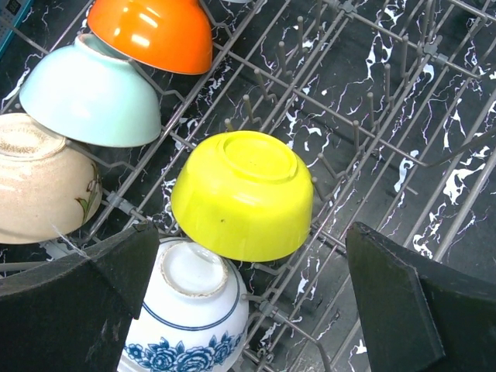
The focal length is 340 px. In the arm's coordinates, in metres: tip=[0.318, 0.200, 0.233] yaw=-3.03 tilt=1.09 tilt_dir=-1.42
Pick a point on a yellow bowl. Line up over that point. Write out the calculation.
Yellow bowl: pixel (242, 189)
Going straight down, the gripper lands at: (263, 240)
Offset right in the picture ≈ -0.012 m
Offset up in the picture ≈ 0.033 m
Picture right, in the arm's axes = (cos(yaw), sin(yaw)) = (cos(-3.03), sin(-3.03)) = (-0.994, -0.111)
Picture up, in the arm's axes = (-sin(yaw), cos(yaw)) = (0.111, -0.994)
Move = offset right × picture right + offset up × picture up = -0.012 × (-0.994, -0.111) + 0.033 × (0.111, -0.994) = (0.016, -0.031) m
New position = tip + move = (0.318, 0.200) + (0.016, -0.031) = (0.334, 0.169) m
Distance to move = √(0.016² + (-0.031)²) = 0.035 m
Lined up before moving (within 0.02 m)? 0.035 ≥ 0.02, so no
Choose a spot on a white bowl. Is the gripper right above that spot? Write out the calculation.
White bowl: pixel (185, 336)
Going straight down, the gripper lands at: (263, 240)
Offset right in the picture ≈ -0.049 m
Offset up in the picture ≈ -0.060 m
Picture right, in the arm's axes = (cos(yaw), sin(yaw)) = (cos(-3.03), sin(-3.03)) = (-0.994, -0.111)
Picture up, in the arm's axes = (-sin(yaw), cos(yaw)) = (0.111, -0.994)
Move = offset right × picture right + offset up × picture up = -0.049 × (-0.994, -0.111) + (-0.060) × (0.111, -0.994) = (0.042, 0.065) m
New position = tip + move = (0.318, 0.200) + (0.042, 0.065) = (0.360, 0.265) m
Distance to move = √(0.042² + 0.065²) = 0.077 m
Lined up (within 0.02 m)? 0.077 ≥ 0.02, so no
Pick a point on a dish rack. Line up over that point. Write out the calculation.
Dish rack: pixel (366, 142)
Going straight down, the gripper lands at: (263, 240)
Offset right in the picture ≈ 0.101 m
Offset up in the picture ≈ 0.107 m
Picture right, in the arm's axes = (cos(yaw), sin(yaw)) = (cos(-3.03), sin(-3.03)) = (-0.994, -0.111)
Picture up, in the arm's axes = (-sin(yaw), cos(yaw)) = (0.111, -0.994)
Move = offset right × picture right + offset up × picture up = 0.101 × (-0.994, -0.111) + 0.107 × (0.111, -0.994) = (-0.089, -0.118) m
New position = tip + move = (0.318, 0.200) + (-0.089, -0.118) = (0.229, 0.082) m
Distance to move = √((-0.089)² + (-0.118)²) = 0.148 m
Lined up before moving (within 0.02 m)? 0.148 ≥ 0.02, so no
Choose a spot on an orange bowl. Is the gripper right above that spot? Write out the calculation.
Orange bowl: pixel (158, 30)
Going straight down, the gripper lands at: (263, 240)
Offset right in the picture ≈ -0.090 m
Offset up in the picture ≈ 0.178 m
Picture right, in the arm's axes = (cos(yaw), sin(yaw)) = (cos(-3.03), sin(-3.03)) = (-0.994, -0.111)
Picture up, in the arm's axes = (-sin(yaw), cos(yaw)) = (0.111, -0.994)
Move = offset right × picture right + offset up × picture up = -0.090 × (-0.994, -0.111) + 0.178 × (0.111, -0.994) = (0.109, -0.167) m
New position = tip + move = (0.318, 0.200) + (0.109, -0.167) = (0.427, 0.033) m
Distance to move = √(0.109² + (-0.167)²) = 0.199 m
Lined up (within 0.02 m)? 0.199 ≥ 0.02, so no
